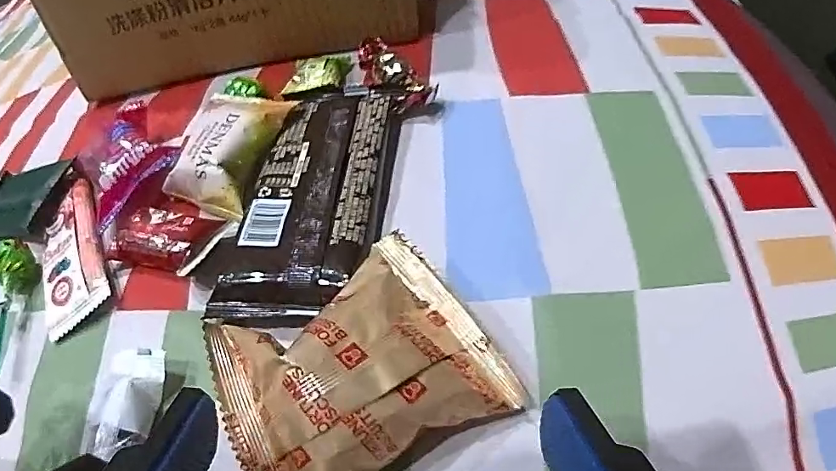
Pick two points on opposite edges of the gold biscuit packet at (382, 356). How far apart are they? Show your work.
Physical size ≈ 7.7 cm
Edges: (233, 449), (464, 307)
Size in pixels = √((464 − 233)² + (449 − 307)²) = 271 px
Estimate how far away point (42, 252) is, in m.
0.241
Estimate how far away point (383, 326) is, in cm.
14.1
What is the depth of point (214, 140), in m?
0.215
